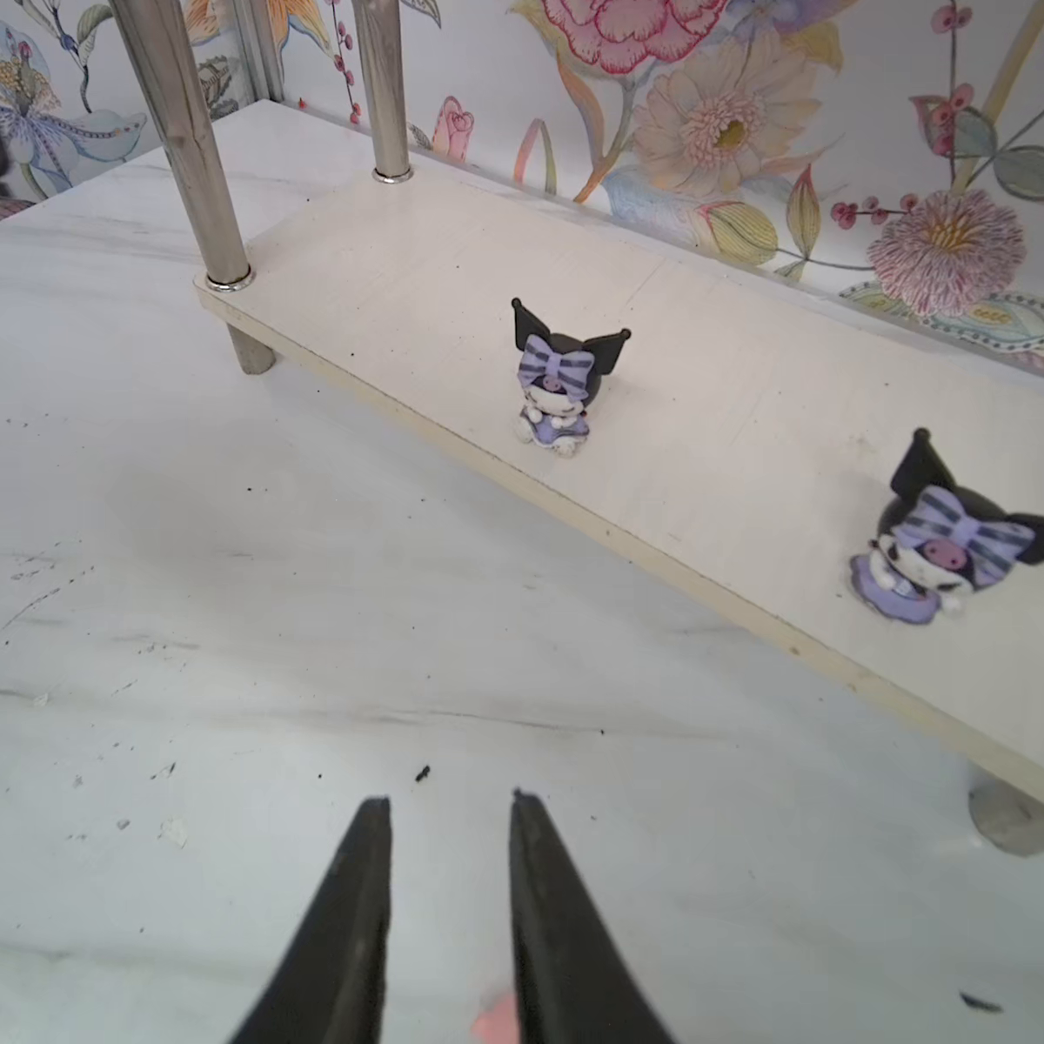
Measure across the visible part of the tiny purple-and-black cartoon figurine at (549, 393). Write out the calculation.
True size ~ 5.0 cm
Edge pixels: (536, 442), (566, 335)
Size in pixels = sqrt((566 - 536)**2 + (442 - 335)**2) = 111 px
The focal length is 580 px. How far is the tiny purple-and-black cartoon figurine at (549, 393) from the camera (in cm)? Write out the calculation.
Distance = focal length * true size / size in pixels = 580 * 5.0 / 111 = 26.1 cm
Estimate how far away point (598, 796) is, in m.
0.251
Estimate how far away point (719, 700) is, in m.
0.275
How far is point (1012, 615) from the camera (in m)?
0.226
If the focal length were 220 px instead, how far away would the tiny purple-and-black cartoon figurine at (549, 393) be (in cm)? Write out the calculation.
Distance = focal length * true size / size in pixels = 220 * 5.0 / 111 = 9.9 cm
